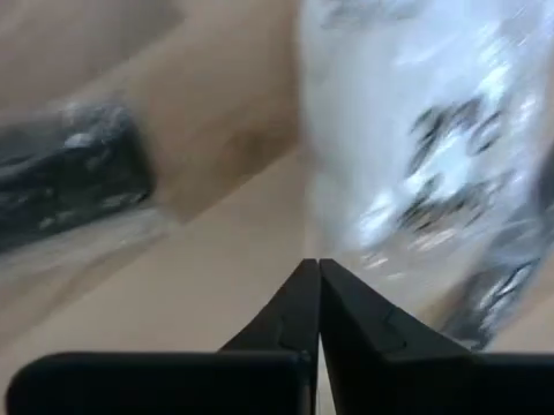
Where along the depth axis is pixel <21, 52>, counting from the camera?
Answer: 83 mm
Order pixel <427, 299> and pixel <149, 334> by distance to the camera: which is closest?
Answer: pixel <149, 334>
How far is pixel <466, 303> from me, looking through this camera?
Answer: 150 mm
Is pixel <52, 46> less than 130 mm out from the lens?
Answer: yes
